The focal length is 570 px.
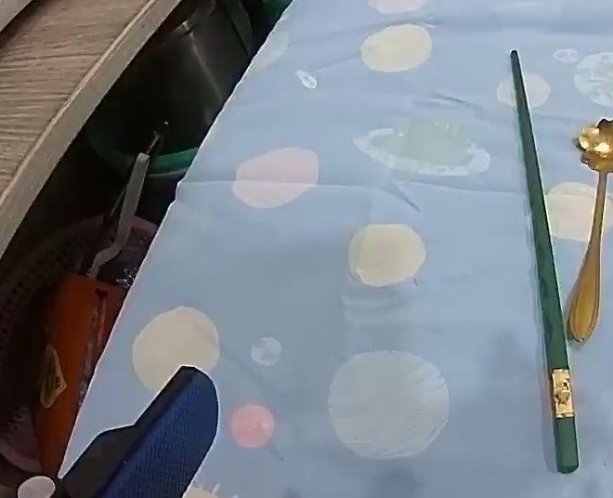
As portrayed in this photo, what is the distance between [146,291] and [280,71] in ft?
0.55

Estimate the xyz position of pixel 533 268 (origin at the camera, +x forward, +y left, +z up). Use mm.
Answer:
(228, -95, -9)

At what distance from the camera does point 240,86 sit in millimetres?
369

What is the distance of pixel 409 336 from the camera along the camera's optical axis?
230 mm

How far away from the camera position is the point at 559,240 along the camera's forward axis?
231 mm

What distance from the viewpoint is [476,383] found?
0.685 ft

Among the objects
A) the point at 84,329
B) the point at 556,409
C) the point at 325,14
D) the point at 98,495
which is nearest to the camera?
the point at 98,495

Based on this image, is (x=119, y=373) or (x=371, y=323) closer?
(x=371, y=323)

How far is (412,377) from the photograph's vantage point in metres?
0.22

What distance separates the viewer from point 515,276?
22.9 centimetres

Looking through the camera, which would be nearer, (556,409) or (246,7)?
(556,409)

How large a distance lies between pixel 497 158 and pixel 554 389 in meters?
0.12

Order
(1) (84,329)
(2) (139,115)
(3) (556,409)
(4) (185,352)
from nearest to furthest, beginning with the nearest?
(3) (556,409) → (4) (185,352) → (1) (84,329) → (2) (139,115)

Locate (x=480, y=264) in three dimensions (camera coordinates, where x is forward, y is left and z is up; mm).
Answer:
(238, -74, -7)

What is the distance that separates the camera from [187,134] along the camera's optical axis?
2.022 ft

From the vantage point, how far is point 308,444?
0.713ft

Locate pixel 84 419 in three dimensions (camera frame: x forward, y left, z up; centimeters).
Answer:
(25.9, 11.2, -8.3)

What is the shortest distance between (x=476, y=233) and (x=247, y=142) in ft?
0.49

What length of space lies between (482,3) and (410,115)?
119mm

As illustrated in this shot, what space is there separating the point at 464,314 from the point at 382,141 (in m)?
0.11

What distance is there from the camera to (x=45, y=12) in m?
0.40

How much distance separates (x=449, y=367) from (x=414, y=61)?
196 millimetres

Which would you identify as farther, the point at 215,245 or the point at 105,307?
the point at 105,307
